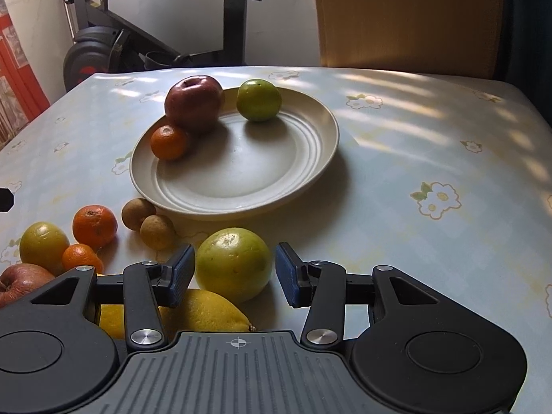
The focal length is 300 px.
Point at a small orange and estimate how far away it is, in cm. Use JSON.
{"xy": [170, 142], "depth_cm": 28.3}
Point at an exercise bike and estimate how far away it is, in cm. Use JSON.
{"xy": [235, 20], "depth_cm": 75.1}
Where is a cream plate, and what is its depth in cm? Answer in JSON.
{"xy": [289, 176], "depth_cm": 25.1}
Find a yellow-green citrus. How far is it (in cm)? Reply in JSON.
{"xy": [234, 264], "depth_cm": 16.2}
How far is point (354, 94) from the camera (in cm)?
34.4
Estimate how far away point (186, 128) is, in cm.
30.5
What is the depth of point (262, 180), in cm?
25.6
